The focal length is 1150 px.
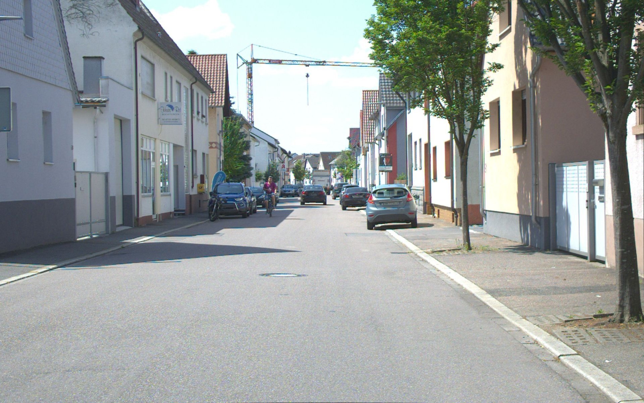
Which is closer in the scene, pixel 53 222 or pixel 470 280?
pixel 470 280

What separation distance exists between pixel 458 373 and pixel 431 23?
16585 millimetres

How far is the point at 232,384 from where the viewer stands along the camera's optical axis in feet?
28.6

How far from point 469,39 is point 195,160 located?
111 feet

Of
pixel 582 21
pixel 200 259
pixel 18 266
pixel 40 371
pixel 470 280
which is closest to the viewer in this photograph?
pixel 40 371

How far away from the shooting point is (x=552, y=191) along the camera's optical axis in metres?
23.5

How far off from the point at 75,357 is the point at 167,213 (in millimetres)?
36431

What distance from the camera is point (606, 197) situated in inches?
786

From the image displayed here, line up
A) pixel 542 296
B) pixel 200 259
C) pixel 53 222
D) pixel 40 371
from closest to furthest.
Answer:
pixel 40 371 < pixel 542 296 < pixel 200 259 < pixel 53 222

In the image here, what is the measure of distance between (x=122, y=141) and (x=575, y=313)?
2494cm

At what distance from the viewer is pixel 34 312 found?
13.9 meters

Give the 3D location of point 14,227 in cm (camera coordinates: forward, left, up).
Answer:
(2472, 657, -65)

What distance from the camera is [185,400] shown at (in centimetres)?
801

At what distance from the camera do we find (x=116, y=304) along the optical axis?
14474mm

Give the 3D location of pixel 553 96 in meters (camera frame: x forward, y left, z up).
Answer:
(23.44, -4.78, 2.05)

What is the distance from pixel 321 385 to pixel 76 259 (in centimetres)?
1568

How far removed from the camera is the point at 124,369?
367 inches

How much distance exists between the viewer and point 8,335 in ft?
38.3

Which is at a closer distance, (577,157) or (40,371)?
(40,371)

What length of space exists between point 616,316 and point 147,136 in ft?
99.8

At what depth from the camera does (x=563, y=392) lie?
332 inches

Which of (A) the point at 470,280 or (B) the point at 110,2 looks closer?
(A) the point at 470,280

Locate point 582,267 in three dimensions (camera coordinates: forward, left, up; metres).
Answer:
(19.42, -4.44, -1.18)
